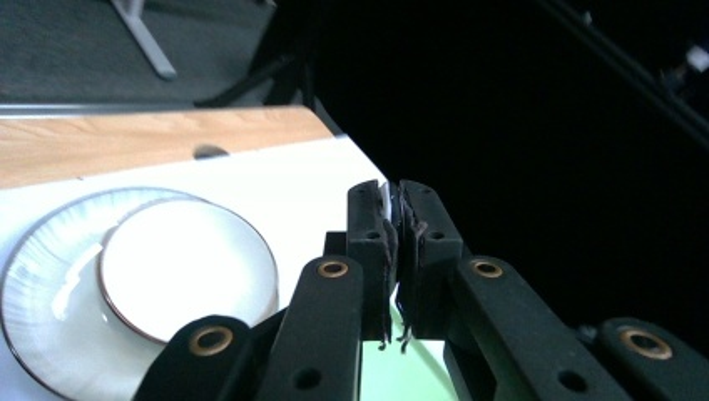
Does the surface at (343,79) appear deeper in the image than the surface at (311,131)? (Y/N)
Y
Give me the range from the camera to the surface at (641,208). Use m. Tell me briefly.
0.941 meters, roughly.
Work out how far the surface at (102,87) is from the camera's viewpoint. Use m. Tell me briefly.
Somewhere near 1.244 meters.
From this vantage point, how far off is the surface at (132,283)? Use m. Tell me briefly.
0.223 meters or so.
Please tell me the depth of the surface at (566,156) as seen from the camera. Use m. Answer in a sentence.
That's 1.018 meters.
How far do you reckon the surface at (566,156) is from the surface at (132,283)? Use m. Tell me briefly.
About 1.096 meters apart.
